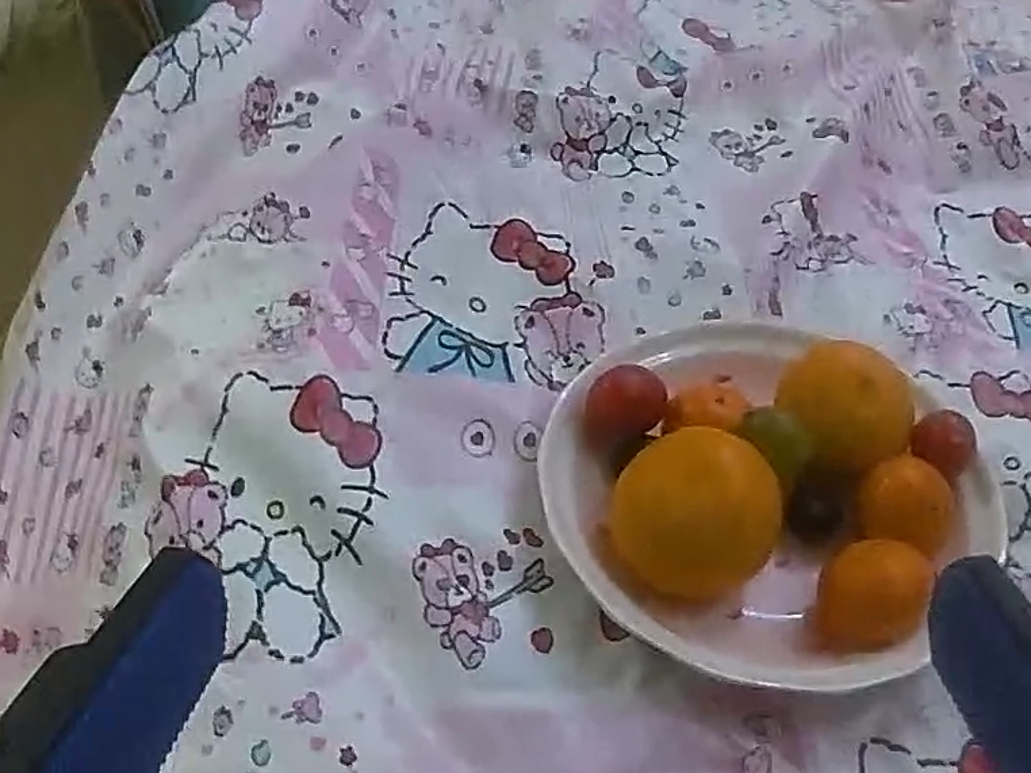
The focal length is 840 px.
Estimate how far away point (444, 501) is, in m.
0.32
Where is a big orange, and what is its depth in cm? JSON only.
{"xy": [693, 512], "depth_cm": 28.3}
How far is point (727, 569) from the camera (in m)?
0.28
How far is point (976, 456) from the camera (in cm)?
34.3
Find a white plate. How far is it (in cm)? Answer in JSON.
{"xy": [754, 639], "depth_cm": 29.2}
